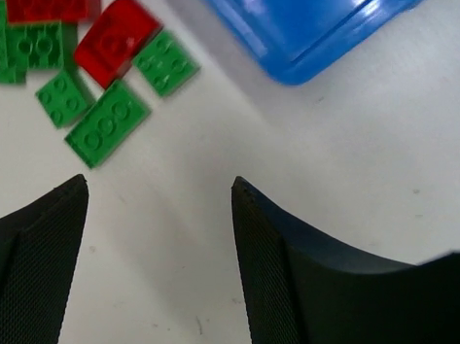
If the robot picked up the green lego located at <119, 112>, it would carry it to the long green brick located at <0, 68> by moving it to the left in the frame.
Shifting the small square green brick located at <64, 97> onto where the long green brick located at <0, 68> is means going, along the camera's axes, 0.06 metres left, 0.03 metres up and 0.02 metres forward.
